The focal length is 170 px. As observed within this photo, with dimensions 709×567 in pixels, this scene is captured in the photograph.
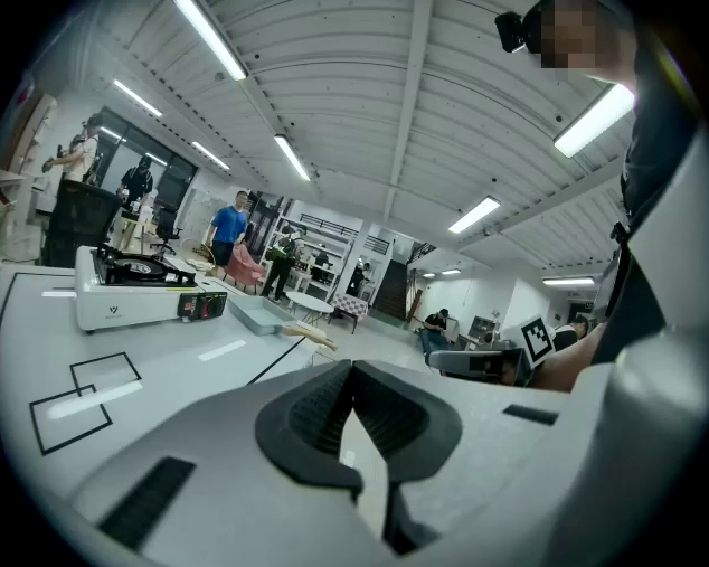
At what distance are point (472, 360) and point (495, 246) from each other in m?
4.312

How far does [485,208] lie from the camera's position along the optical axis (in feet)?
5.780

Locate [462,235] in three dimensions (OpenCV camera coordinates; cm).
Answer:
(256.8, -113.7, 354.9)

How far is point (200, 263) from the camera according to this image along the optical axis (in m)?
1.764

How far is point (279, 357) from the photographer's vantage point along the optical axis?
0.358 m

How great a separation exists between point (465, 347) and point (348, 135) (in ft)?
17.013

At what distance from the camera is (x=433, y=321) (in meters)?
4.069

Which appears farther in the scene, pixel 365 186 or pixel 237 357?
pixel 365 186

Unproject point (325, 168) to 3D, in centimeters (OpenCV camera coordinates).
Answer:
(-55.8, -227.6, 291.8)

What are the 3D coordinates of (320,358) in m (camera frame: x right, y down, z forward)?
(-0.407, 0.902, 1.911)

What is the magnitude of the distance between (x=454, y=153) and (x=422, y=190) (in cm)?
104.4

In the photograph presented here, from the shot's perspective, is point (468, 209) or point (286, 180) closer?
point (468, 209)

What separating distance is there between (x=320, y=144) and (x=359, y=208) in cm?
204.6

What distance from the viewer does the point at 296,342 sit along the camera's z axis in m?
0.467

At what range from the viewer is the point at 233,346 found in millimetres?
309

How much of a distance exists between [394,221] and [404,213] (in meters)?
0.446

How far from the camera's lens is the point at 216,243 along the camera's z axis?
2064 millimetres

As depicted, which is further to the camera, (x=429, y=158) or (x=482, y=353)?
(x=429, y=158)

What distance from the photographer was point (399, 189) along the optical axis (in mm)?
2718

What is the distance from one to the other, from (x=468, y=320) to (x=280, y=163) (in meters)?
6.316

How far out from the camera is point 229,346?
0.303 metres

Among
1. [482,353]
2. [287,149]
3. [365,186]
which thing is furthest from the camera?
[365,186]

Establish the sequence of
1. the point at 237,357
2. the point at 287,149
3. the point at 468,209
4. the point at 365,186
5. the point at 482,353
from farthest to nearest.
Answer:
the point at 365,186, the point at 468,209, the point at 287,149, the point at 237,357, the point at 482,353
